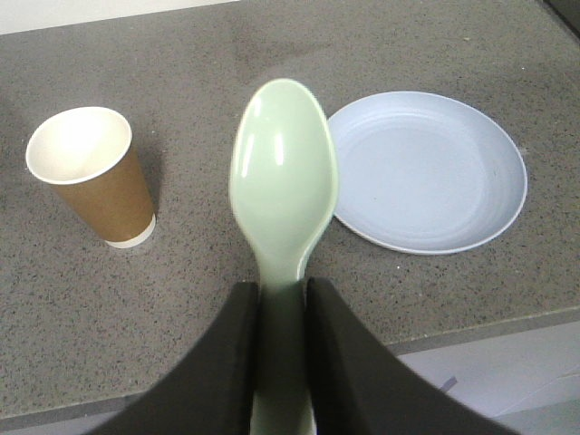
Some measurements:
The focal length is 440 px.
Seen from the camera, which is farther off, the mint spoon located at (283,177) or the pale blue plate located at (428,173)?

The pale blue plate

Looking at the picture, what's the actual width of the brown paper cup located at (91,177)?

About 0.080 m

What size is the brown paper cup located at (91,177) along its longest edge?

About 0.137 m

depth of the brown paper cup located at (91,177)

About 0.361 m

